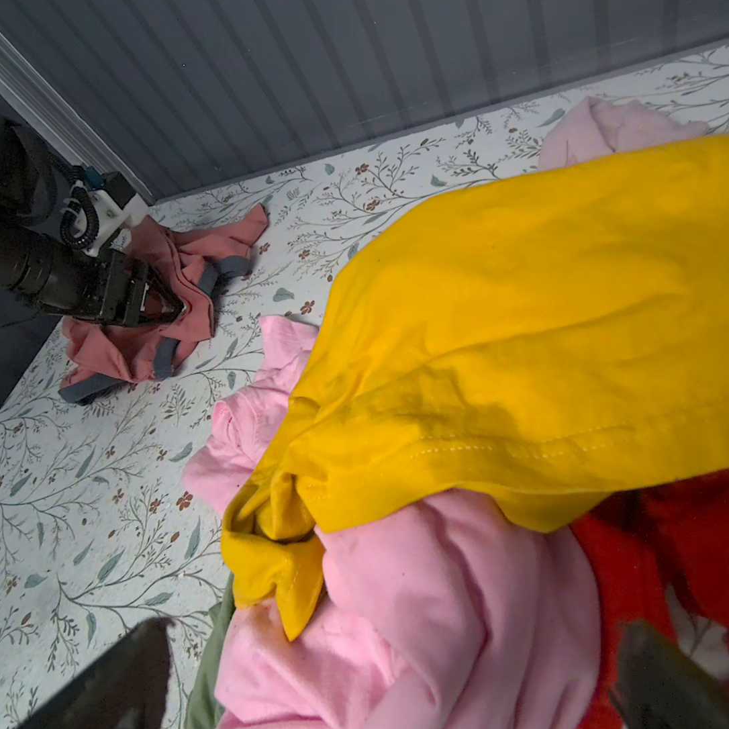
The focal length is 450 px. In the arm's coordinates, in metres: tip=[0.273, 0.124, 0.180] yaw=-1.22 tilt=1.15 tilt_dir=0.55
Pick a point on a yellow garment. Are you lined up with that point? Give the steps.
Yellow garment: at (639, 319)
Where the gripper would land if lowered vertically: (470, 675)
Offset right in the image ≈ 0.078 m
Offset up in the image ≈ 0.097 m
Image right, in the arm's axes = (cos(yaw), sin(yaw)) = (cos(-1.22), sin(-1.22)) = (0.344, -0.939)
Image up, in the arm's axes = (-sin(yaw), cos(yaw)) = (0.939, 0.344)
Move = offset right · image right + offset up · image up = 0.078 · (0.344, -0.939) + 0.097 · (0.939, 0.344) = (0.118, -0.040) m
Goal = tip + move = (0.273, 0.124) + (0.118, -0.040) = (0.391, 0.084) m
Length of the move = √(0.118² + (-0.040)²) = 0.125 m
Lined up (within 0.02 m)? 0.125 ≥ 0.02, so no
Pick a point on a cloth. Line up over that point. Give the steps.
Cloth: at (205, 711)
Where the gripper would land if lowered vertically: (470, 675)
Offset right in the image ≈ -0.182 m
Offset up in the image ≈ 0.000 m
Image right, in the arm's axes = (cos(yaw), sin(yaw)) = (cos(-1.22), sin(-1.22)) = (0.344, -0.939)
Image up, in the arm's axes = (-sin(yaw), cos(yaw)) = (0.939, 0.344)
Move = offset right · image right + offset up · image up = -0.182 · (0.344, -0.939) + 0.000 · (0.939, 0.344) = (-0.063, 0.171) m
Goal = tip + move = (0.273, 0.124) + (-0.063, 0.171) = (0.210, 0.295) m
Length of the move = √((-0.063)² + 0.171²) = 0.182 m
Lined up to begin with (within 0.02 m)? 0.182 ≥ 0.02, so no
